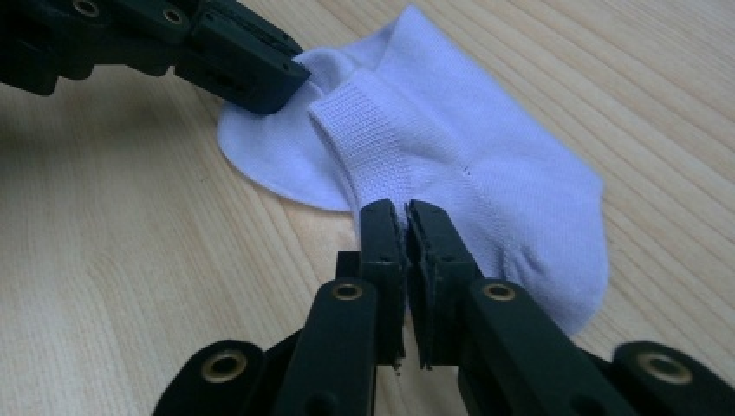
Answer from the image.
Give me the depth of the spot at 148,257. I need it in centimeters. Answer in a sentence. The spot at 148,257 sits 13 centimeters from the camera.
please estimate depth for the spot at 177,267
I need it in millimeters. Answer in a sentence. From where the picture was taken, the spot at 177,267 is about 123 millimeters away.
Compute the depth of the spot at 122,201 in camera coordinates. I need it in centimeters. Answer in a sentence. The range from the camera to the spot at 122,201 is 14 centimeters.
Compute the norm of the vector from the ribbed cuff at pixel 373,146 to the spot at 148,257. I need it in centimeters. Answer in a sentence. The vector from the ribbed cuff at pixel 373,146 to the spot at 148,257 has a length of 9 centimeters.
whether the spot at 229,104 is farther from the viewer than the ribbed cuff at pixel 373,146 yes
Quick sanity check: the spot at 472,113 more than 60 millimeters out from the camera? yes
